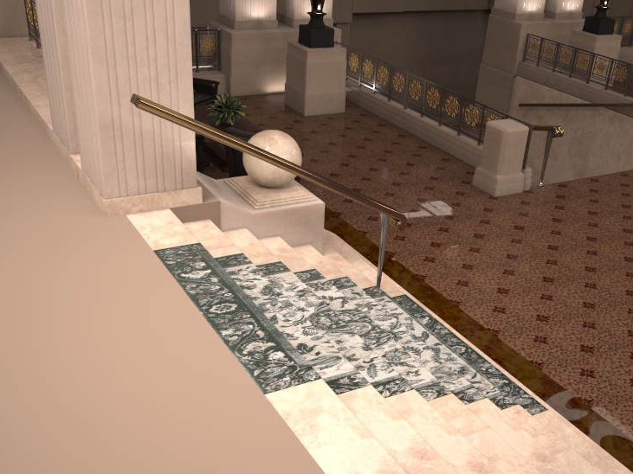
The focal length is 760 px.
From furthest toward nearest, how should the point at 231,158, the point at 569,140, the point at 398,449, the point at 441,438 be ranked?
the point at 569,140
the point at 231,158
the point at 441,438
the point at 398,449

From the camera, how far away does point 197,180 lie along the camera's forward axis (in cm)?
648

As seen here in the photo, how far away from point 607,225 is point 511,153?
4.59 feet

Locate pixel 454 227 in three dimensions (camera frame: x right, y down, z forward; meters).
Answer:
(1.50, -0.10, 8.26)

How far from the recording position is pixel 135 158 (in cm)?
569

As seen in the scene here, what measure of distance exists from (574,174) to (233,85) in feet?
21.1

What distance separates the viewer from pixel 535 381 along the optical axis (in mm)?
5683

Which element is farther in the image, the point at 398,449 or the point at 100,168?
the point at 100,168

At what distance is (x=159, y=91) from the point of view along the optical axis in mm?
5580

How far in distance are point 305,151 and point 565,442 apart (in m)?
6.28

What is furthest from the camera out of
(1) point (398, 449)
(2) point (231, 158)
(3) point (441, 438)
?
(2) point (231, 158)

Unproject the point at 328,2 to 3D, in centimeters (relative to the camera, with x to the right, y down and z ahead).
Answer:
(22, -386, 1306)

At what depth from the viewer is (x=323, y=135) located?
1099cm

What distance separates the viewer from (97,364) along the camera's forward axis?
4.01 m

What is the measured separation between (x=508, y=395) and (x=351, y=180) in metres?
4.84

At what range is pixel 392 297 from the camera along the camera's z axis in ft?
21.2

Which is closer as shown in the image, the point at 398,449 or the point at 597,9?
the point at 398,449

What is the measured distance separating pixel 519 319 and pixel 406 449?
315 cm

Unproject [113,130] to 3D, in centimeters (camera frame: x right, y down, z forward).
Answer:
(-141, -74, 554)

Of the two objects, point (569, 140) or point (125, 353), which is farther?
point (569, 140)

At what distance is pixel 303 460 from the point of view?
338 centimetres

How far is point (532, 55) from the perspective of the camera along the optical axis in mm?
14878

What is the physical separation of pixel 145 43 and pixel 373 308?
2437 millimetres
